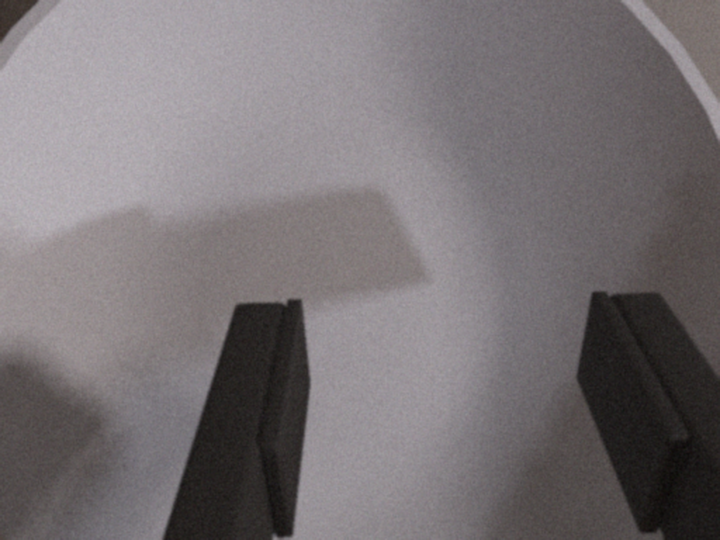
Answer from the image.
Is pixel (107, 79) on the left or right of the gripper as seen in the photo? Confirmed: left.
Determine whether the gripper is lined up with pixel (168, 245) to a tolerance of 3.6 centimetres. No.
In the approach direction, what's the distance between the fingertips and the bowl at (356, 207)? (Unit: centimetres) Approximately 4.6 centimetres.
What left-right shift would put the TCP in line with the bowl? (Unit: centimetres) Just about 1.5 centimetres left.
